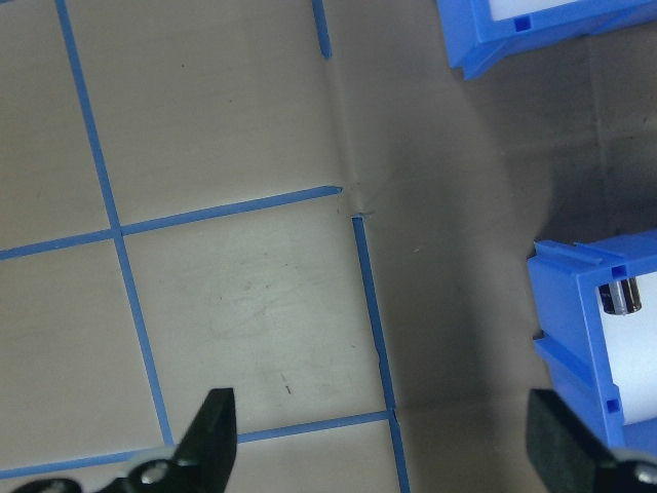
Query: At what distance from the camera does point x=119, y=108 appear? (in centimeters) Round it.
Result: Approximately 47 centimeters.
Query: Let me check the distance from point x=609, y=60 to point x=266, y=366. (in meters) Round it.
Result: That's roughly 0.44 meters.
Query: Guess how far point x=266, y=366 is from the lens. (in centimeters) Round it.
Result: I'd estimate 49 centimeters.
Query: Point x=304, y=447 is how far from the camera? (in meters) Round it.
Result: Maybe 0.50 meters.
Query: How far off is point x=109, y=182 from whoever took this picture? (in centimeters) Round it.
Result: 48 centimeters.
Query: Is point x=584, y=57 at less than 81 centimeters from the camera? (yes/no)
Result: yes
